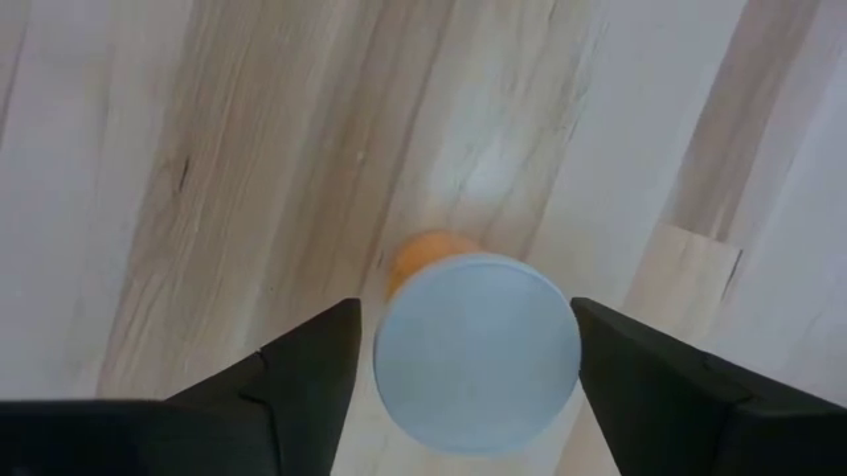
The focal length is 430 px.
**Question:** How far are you from the white cap? Measure from the fingertips. [meters]
**Answer:** around 0.019m

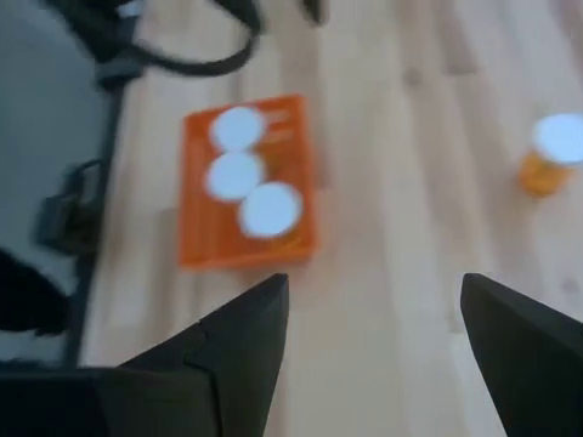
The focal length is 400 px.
**Question:** How far are you from the round white cap seen at (x=271, y=206)? Measure from the fingertips. [meters]
**Answer:** around 0.205m

